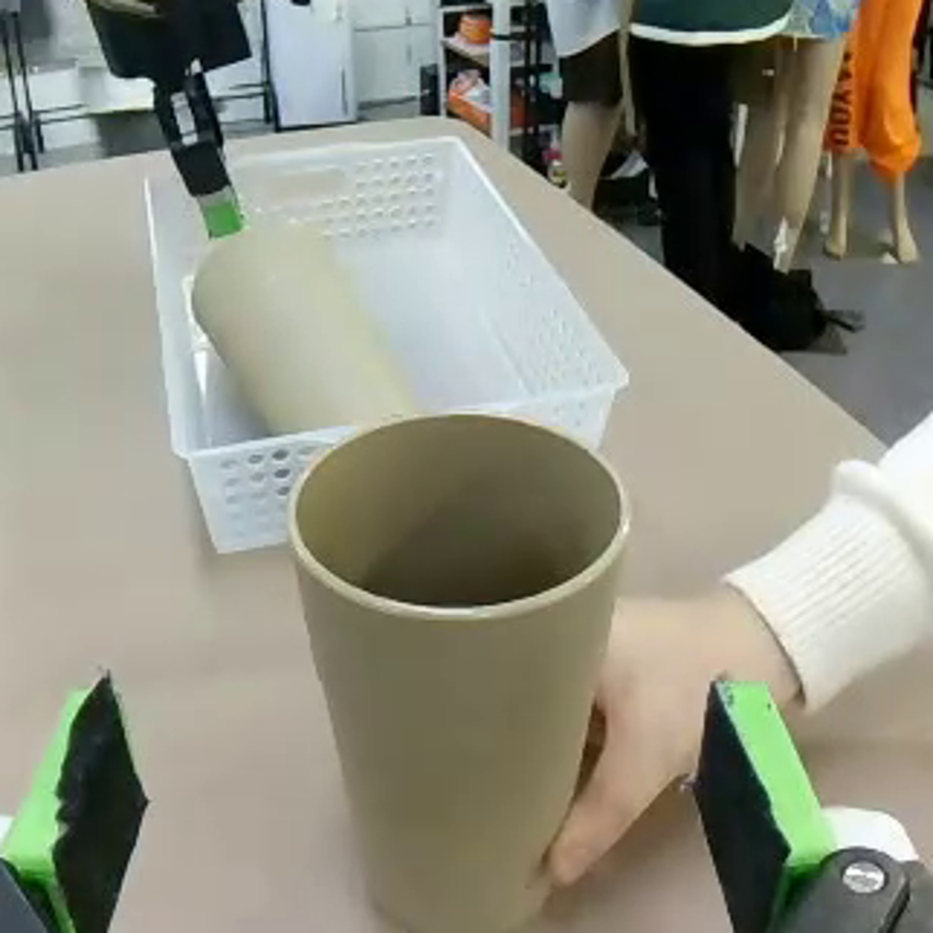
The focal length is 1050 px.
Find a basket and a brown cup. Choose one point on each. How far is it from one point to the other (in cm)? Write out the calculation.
Basket: pixel (491, 334), depth ≈ 67.8 cm
Brown cup: pixel (456, 537), depth ≈ 30.7 cm
Gap in the image plane ≈ 9.0 cm
Depth gap = 67.8 - 30.7 = 37.1 cm
Distance = √(gap in the image plane² + depth gap²) = √(9.0² + 37.1²) = 38.2 cm
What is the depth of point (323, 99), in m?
3.98
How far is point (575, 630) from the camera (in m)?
0.24
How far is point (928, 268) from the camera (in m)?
2.75
